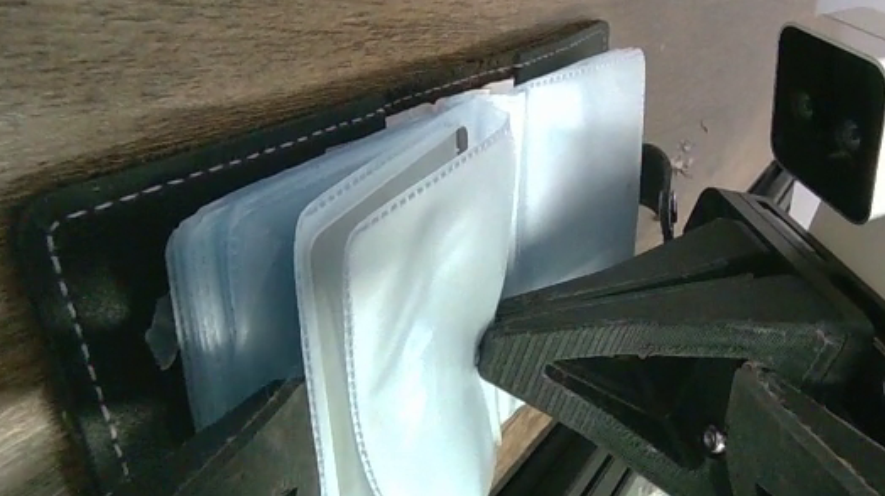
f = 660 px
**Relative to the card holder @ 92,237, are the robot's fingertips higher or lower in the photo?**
The robot's fingertips are lower in the photo.

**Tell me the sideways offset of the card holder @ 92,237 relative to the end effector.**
Estimate: 2.0 in to the left.

